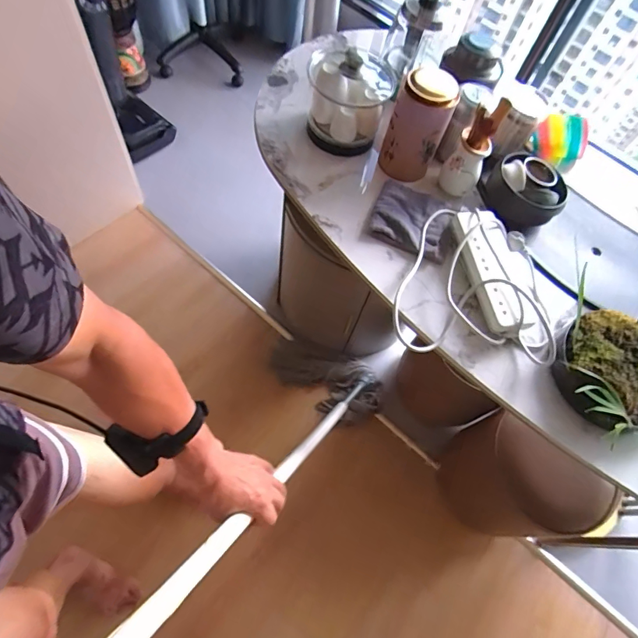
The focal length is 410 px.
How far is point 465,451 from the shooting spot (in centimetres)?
123.2

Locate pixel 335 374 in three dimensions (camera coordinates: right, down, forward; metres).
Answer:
(0.055, 0.179, 1.325)

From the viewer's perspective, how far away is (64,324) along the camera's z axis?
32.4 cm

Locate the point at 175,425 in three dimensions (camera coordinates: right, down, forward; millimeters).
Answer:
(-160, 119, 462)

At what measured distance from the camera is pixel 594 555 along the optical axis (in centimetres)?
113.1

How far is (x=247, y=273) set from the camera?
1.69 metres

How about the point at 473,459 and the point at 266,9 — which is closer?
the point at 473,459

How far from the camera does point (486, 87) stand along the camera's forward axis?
753mm

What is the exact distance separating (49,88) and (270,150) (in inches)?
30.32

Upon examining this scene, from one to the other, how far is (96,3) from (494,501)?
1.82 meters

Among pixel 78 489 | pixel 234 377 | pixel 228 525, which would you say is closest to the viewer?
pixel 228 525

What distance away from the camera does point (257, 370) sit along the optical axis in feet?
4.45

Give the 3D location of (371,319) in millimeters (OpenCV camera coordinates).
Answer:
(161, 2, 1254)

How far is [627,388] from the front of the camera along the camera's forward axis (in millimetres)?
585

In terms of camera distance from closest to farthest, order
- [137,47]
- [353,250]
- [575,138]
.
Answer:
[353,250] → [575,138] → [137,47]

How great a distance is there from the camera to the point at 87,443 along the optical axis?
617mm

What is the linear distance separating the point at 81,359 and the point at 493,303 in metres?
0.58

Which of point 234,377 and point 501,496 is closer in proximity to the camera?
point 501,496

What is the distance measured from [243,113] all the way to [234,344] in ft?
3.24

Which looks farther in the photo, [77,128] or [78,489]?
[77,128]

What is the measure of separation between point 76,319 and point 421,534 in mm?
1196

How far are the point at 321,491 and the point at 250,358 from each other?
1.567 ft

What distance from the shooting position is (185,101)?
5.694 ft
